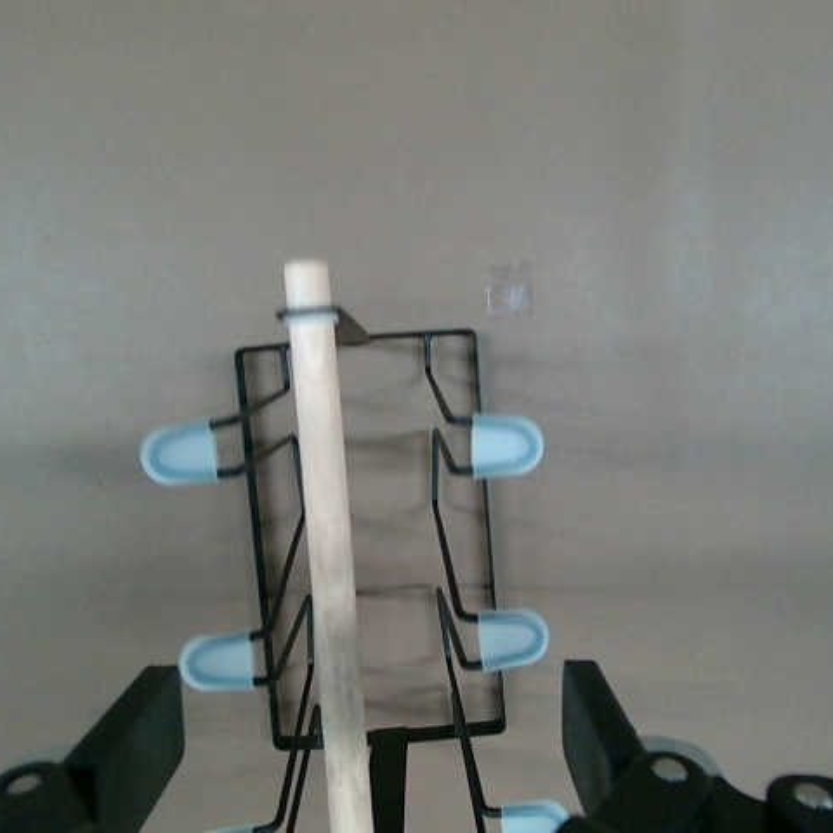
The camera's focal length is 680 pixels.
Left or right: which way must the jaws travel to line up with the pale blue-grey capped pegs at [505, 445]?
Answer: Should be right.
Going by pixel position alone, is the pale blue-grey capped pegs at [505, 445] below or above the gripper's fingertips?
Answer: In the picture, the pale blue-grey capped pegs at [505, 445] is above the gripper's fingertips.
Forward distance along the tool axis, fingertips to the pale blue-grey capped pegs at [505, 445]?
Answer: Looks like 0.068 meters.
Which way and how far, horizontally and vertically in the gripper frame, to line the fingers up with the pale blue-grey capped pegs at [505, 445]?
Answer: You'd move 0.040 meters right and 0.049 meters up.
